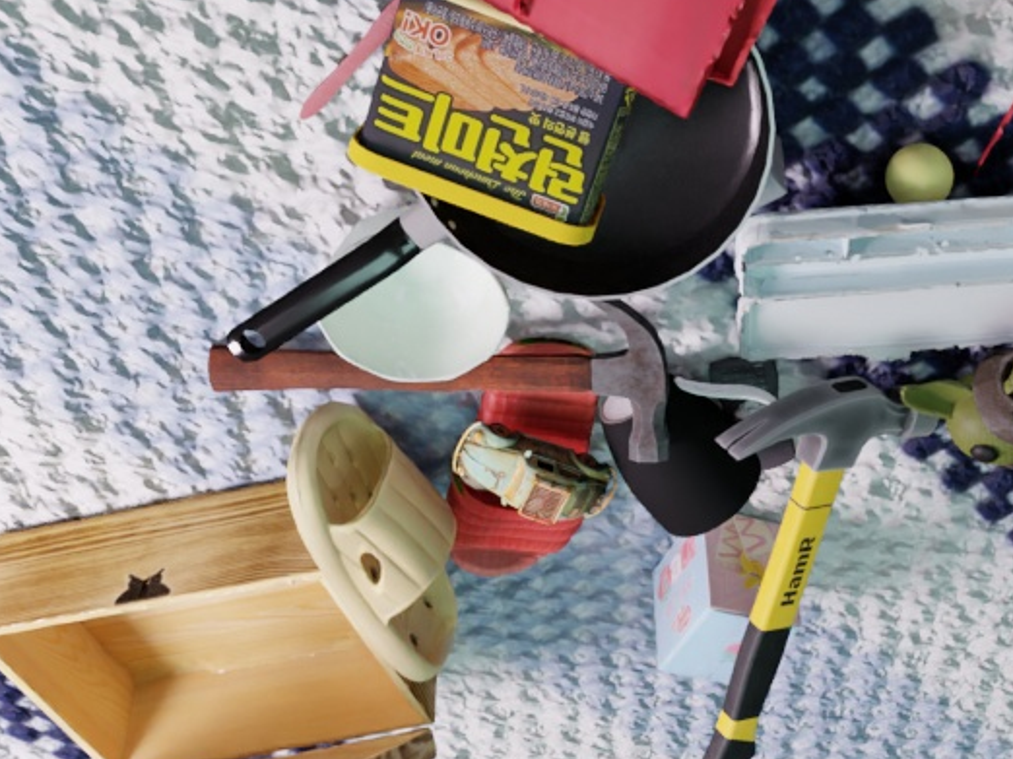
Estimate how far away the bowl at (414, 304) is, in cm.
108.5
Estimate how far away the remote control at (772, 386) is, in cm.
124.6
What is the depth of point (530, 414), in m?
1.222
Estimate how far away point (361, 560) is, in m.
1.204
